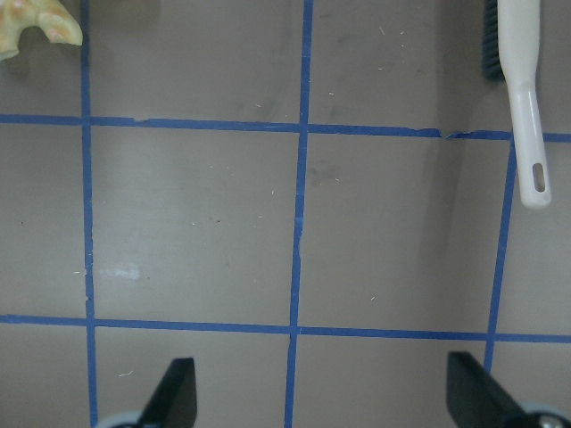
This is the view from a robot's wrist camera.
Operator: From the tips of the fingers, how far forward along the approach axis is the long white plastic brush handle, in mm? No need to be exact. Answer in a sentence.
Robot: The forward distance from the fingertips along the gripper's axis to the long white plastic brush handle is 257 millimetres.
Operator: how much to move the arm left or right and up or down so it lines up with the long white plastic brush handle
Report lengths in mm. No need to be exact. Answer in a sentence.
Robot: To aim the arm at the long white plastic brush handle, jog it 205 millimetres right and 222 millimetres up.
